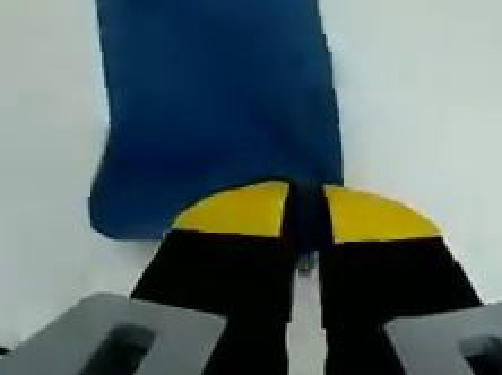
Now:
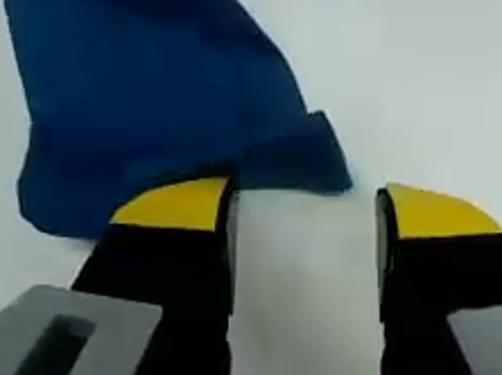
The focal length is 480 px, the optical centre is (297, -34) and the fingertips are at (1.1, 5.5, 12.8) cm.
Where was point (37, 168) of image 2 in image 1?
[107, 171]
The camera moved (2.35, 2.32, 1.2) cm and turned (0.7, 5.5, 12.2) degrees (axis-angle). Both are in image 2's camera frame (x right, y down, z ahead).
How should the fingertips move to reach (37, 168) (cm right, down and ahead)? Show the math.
Same point in image 1: (107, 171)
Lens distortion: too large to triangulate
Estimated depth ≈ 14.6 cm
Right of the camera ≈ -9.5 cm
Down from the camera ≈ 7.4 cm
Offset = (right, down, depth) - fingertips = (-9.5, 7.4, 14.6) - (1.1, 5.5, 12.8) = (-10.6, 1.9, 1.8) cm
Is that point where the fingertips would close? no
